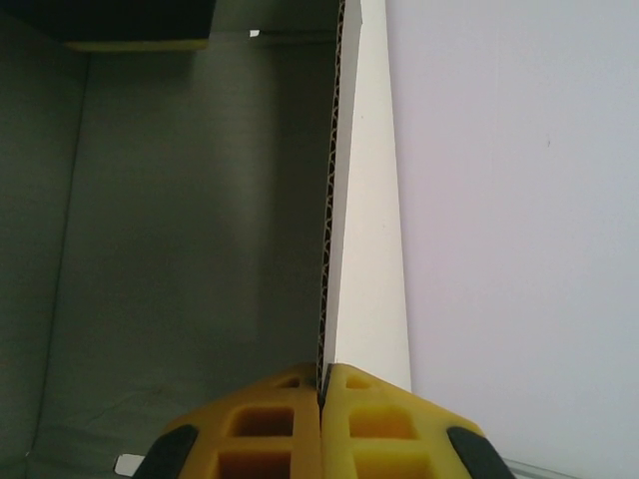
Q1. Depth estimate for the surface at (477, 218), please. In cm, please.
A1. Roughly 50.5cm

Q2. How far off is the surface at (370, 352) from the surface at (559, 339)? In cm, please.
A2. Roughly 26.9cm

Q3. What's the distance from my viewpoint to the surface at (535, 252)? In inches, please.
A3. Roughly 19.3in

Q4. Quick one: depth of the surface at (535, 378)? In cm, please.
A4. Roughly 55.8cm

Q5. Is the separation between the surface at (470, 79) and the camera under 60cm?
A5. Yes

